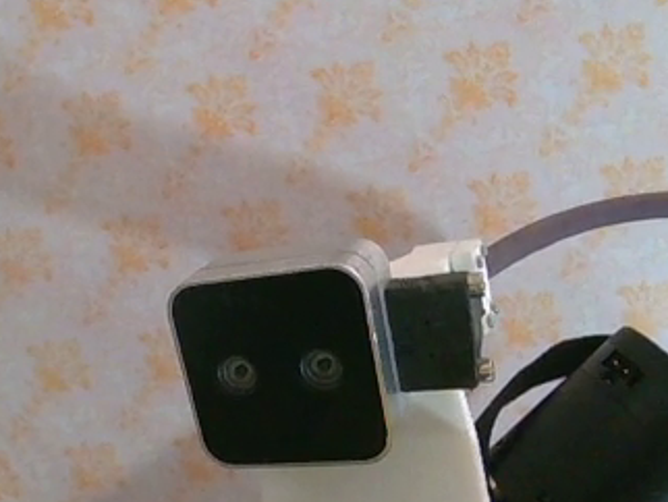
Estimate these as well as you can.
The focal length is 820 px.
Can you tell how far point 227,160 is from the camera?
approx. 621 mm

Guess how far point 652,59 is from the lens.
approx. 615 mm

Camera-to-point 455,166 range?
approx. 627 mm

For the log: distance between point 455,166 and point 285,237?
approx. 137 mm

